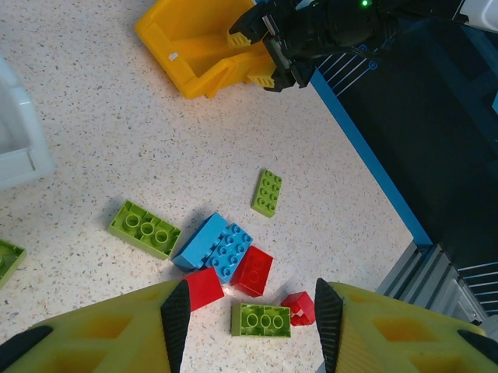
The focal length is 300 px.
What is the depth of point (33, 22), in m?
0.348
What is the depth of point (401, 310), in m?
0.069
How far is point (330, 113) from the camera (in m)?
0.592
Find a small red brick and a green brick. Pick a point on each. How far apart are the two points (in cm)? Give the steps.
Small red brick: at (299, 308), depth ≈ 34.0 cm
Green brick: at (261, 320), depth ≈ 31.7 cm
Offset in the image plane ≈ 4.5 cm
Depth offset = 34.0 − 31.7 = 2.3 cm
Distance = √(offset in the image plane² + depth offset²) = √(4.5² + 2.3²) = 5.1 cm
